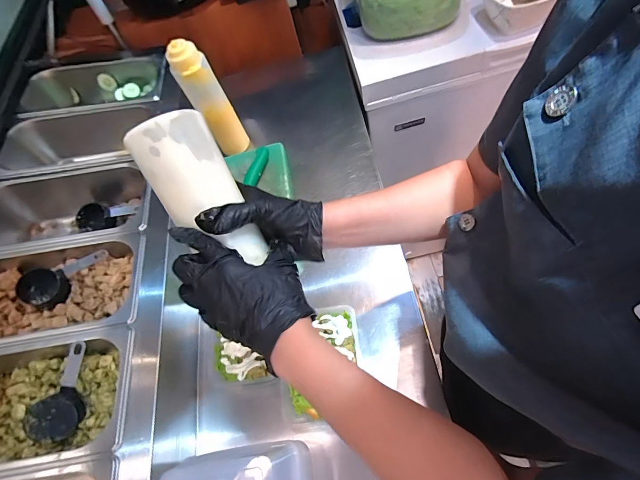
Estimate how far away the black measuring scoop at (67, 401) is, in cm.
47.1
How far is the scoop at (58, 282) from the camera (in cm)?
54.1
